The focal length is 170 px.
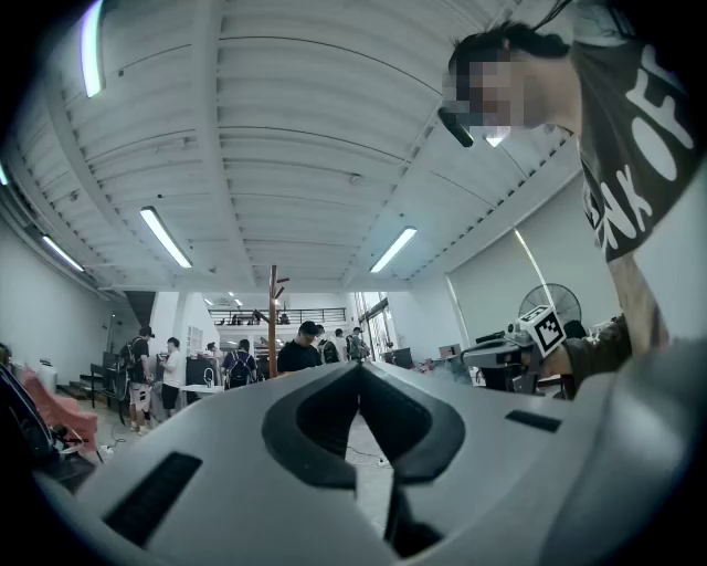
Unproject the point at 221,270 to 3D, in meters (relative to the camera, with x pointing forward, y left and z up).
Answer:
(2.699, 2.565, 0.225)

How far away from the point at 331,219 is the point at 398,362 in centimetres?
353.6

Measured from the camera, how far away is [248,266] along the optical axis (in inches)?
100.71

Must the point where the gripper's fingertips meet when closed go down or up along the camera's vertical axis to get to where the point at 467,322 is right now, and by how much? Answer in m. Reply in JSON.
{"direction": "down", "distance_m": 0.813}

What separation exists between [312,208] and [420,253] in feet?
7.981

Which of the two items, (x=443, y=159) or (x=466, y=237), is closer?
(x=443, y=159)

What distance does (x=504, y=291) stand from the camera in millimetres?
2459

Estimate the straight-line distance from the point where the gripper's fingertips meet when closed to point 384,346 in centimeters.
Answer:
529.1

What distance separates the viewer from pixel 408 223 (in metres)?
2.466

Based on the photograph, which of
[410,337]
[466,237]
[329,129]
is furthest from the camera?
[410,337]

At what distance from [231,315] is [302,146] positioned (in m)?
6.208

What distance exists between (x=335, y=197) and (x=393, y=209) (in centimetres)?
81.4

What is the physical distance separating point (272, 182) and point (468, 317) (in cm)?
409.0

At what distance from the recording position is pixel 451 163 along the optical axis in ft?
5.003

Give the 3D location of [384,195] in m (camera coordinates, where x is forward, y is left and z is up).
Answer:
(1.908, -0.367, 1.075)

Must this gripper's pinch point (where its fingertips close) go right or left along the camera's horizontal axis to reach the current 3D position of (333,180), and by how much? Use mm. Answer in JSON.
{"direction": "left", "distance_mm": 247}

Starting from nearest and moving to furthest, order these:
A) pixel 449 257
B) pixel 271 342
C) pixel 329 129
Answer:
pixel 271 342, pixel 329 129, pixel 449 257

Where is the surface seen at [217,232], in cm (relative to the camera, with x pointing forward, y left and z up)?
(190.3, 194.2, 69.4)

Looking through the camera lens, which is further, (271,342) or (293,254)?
(293,254)

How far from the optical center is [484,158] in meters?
1.438

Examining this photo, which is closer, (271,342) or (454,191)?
(271,342)

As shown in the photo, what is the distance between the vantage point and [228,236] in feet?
5.944

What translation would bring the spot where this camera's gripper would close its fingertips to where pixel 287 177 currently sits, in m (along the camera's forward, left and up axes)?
(1.377, 0.703, 1.133)

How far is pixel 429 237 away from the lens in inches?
113.32

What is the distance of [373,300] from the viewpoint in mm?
5159

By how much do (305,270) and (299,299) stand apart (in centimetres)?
205.6

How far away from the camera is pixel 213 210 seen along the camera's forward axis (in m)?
1.578
